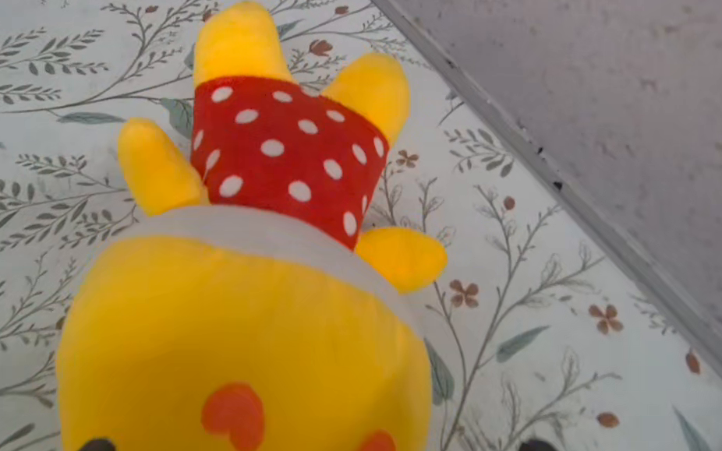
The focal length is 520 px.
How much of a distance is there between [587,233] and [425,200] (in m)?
0.079

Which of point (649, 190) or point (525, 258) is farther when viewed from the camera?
point (649, 190)

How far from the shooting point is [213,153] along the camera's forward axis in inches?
8.07

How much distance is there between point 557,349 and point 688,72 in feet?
0.443

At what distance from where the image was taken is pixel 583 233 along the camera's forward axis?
0.265 metres

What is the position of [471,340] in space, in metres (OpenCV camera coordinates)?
(0.045, 0.043, 0.229)

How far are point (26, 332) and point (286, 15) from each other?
24.7cm

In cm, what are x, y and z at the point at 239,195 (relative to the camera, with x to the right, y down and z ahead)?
(-4.6, -1.1, 19.2)

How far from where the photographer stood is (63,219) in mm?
247

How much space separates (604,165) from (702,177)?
0.056 m

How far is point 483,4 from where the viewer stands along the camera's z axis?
0.344 metres

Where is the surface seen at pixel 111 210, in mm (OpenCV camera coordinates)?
(-126, -8, 254)

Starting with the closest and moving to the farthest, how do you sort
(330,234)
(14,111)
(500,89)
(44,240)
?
(330,234)
(44,240)
(14,111)
(500,89)

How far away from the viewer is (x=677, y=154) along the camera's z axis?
274mm

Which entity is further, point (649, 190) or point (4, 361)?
point (649, 190)

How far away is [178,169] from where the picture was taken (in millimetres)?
199

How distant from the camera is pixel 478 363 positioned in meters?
0.224

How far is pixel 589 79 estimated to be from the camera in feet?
0.979

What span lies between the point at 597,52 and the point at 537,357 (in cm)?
15.9

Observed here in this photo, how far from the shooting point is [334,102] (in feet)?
0.776

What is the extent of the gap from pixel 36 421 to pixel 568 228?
9.68 inches

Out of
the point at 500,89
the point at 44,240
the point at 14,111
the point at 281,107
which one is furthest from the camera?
the point at 500,89

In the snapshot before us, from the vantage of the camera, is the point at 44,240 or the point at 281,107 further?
the point at 44,240
